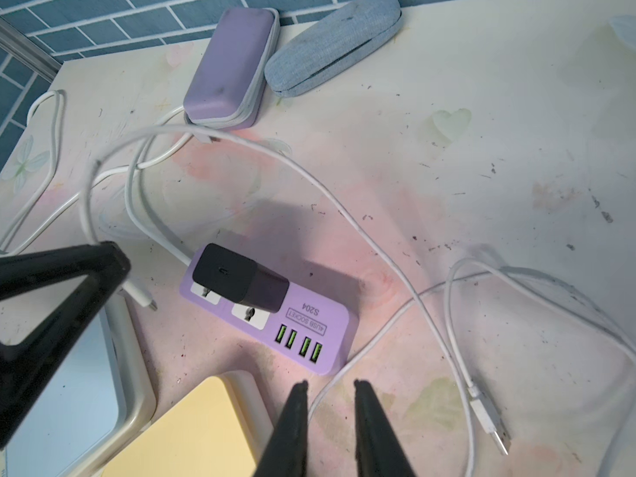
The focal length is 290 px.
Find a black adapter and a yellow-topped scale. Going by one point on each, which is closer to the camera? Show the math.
Black adapter: pixel (237, 280), depth ≈ 19.4 cm
Yellow-topped scale: pixel (193, 430), depth ≈ 21.5 cm
Comparison: 19.4 < 21.5
Closer: black adapter
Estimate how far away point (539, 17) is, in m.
0.29
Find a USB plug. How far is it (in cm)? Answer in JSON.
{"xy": [488, 426], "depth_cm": 18.5}
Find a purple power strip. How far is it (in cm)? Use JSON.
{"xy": [308, 330], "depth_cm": 21.9}
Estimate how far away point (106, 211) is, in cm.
38.4
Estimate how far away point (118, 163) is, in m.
0.41
